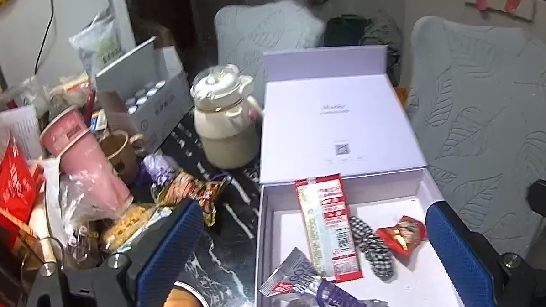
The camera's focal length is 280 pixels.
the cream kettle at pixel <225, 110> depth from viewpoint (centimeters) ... 39.7
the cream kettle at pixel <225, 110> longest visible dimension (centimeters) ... 16.6
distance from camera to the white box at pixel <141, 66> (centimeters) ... 53.2
